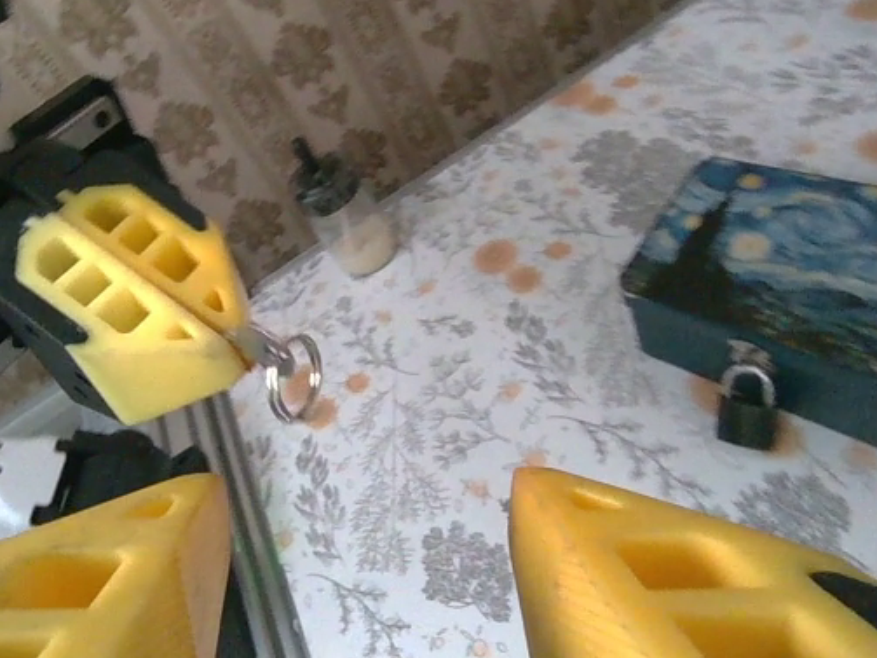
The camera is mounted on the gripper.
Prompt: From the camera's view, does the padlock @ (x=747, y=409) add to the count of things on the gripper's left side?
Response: No.

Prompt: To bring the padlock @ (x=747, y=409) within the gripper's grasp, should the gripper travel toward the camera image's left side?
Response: No.

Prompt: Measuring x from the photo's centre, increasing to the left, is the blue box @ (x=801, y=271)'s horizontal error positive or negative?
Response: Negative.

